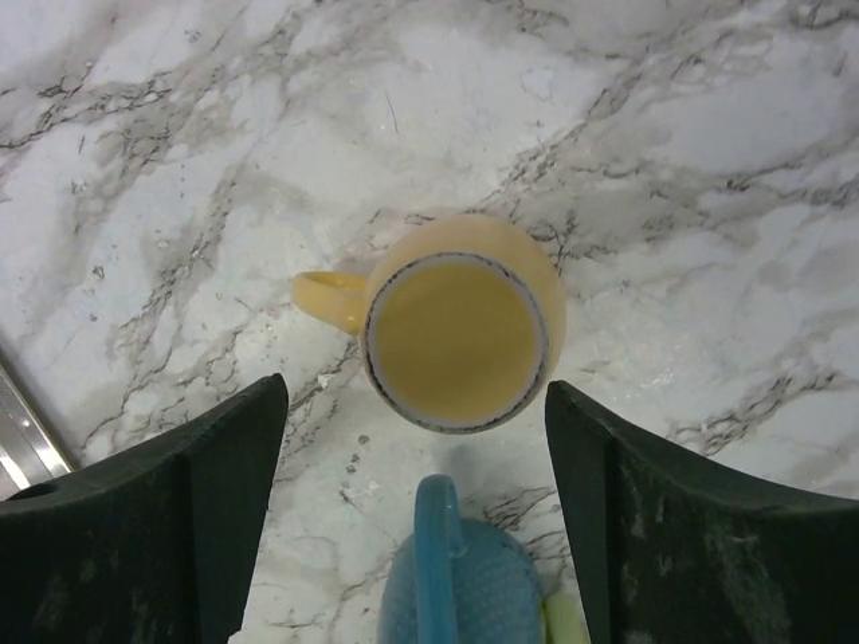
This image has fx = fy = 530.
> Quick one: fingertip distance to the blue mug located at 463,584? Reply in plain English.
Looks like 0.126 m.
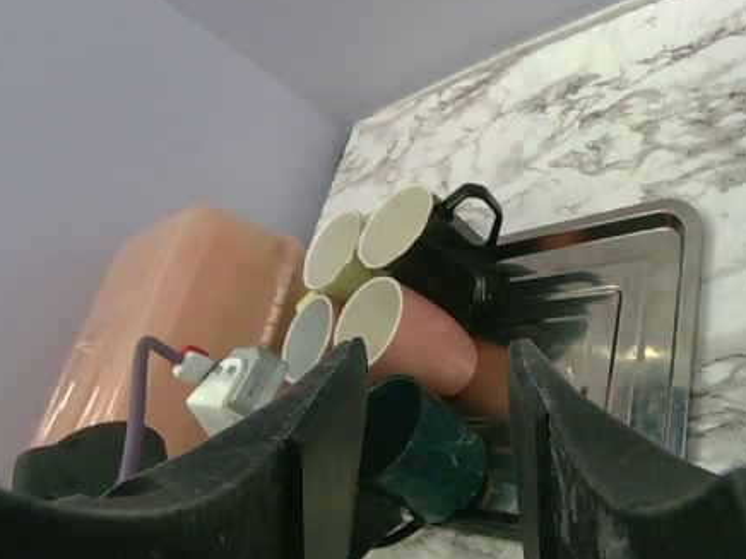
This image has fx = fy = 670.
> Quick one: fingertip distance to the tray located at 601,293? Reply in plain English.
Looks like 0.394 m.
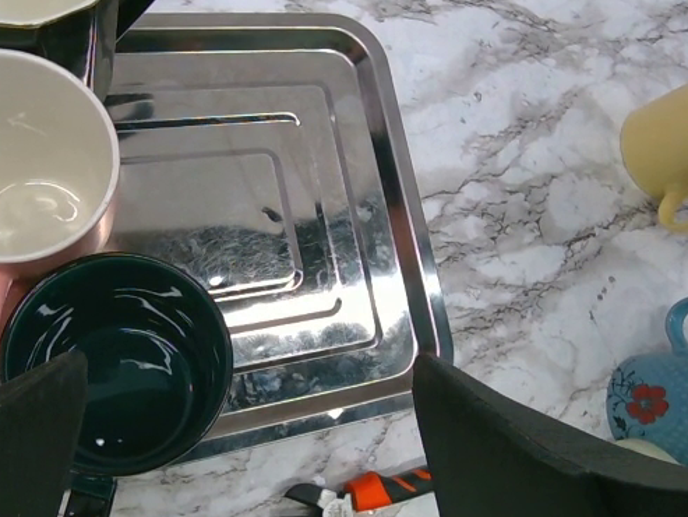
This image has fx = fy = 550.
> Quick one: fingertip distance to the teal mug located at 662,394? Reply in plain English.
Looks like 0.326 m.
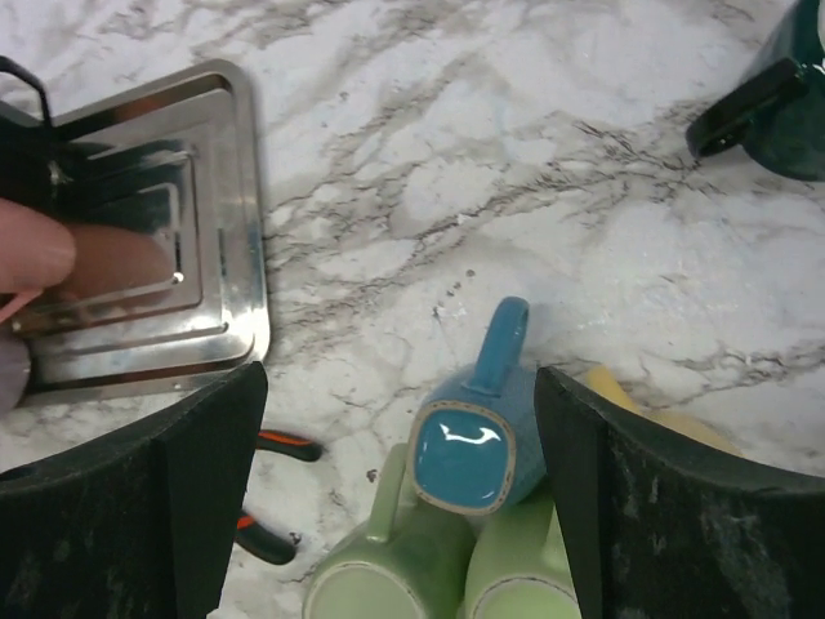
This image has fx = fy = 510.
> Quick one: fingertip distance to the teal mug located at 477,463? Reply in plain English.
Looks like 0.096 m.
